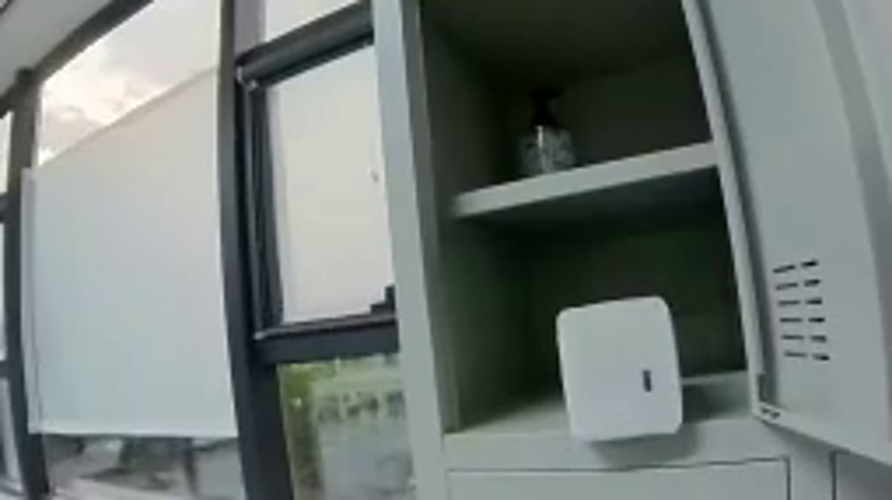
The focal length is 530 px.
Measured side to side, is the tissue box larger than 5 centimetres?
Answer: Yes.
